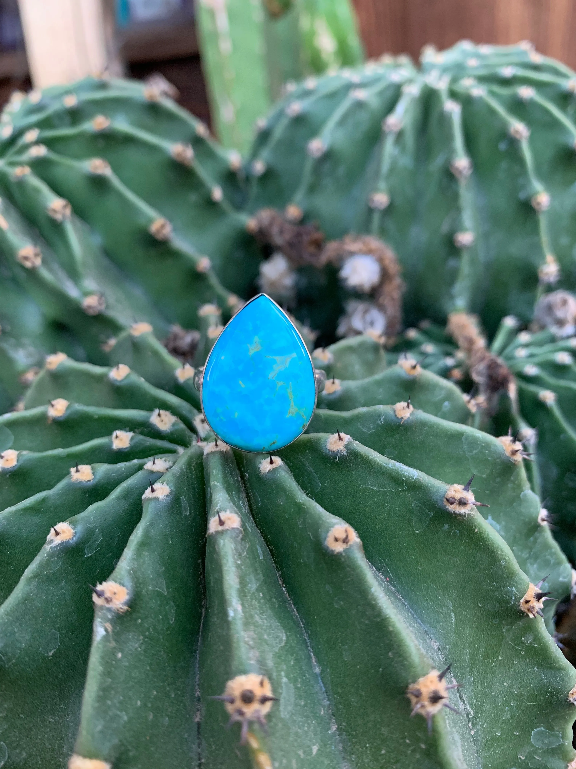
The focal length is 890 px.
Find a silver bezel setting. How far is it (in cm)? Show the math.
Location: (309, 357)
Edges: (250, 453), (269, 296)
Size in the image = √((269 − 250)² + (453 − 296)²) = 158 px
Physical size ≈ 2.3 cm
Depth = focal length × physical size ÷ size in the image = 890 × 2.3 ÷ 158 = 13.0 cm
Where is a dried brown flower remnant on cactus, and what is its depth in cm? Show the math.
Location: (369, 274)
Edges: (342, 239), (401, 322)
Size in the image = √((401 − 342)² + (322 − 239)²) = 102 px
Physical size ≈ 2.1 cm
Depth = focal length × physical size ÷ size in the image = 890 × 2.1 ÷ 102 = 18.3 cm
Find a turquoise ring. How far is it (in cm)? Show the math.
Location: (259, 380)
Edges: (255, 452), (264, 294)
Size in the image = √((264 − 255)² + (452 − 294)²) = 158 px
Physical size ≈ 2.2 cm
Depth = focal length × physical size ÷ size in the image = 890 × 2.2 ÷ 158 = 12.4 cm
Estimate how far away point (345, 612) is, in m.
0.121
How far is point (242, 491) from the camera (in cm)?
13.1
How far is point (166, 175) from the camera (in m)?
0.186
